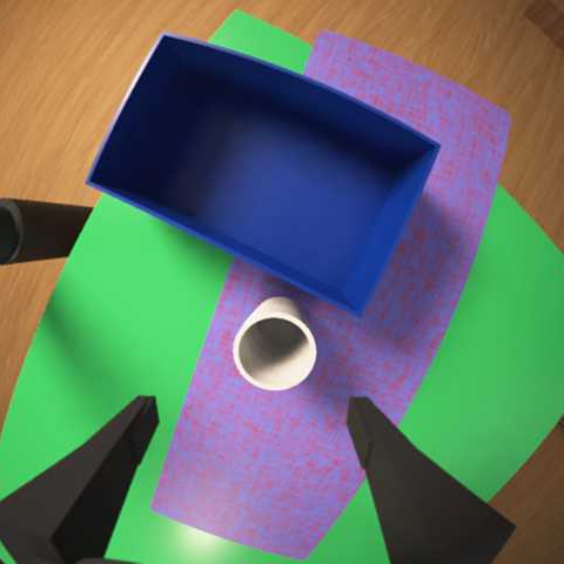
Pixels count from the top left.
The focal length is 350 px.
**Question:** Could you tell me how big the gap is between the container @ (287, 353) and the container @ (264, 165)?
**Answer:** about 22 millimeters

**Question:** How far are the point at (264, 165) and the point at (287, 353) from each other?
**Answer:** about 190 millimeters

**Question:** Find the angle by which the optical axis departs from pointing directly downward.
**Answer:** about 8°

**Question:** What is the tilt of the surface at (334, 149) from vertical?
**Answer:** about 90°

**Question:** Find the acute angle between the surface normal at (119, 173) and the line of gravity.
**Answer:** about 90°

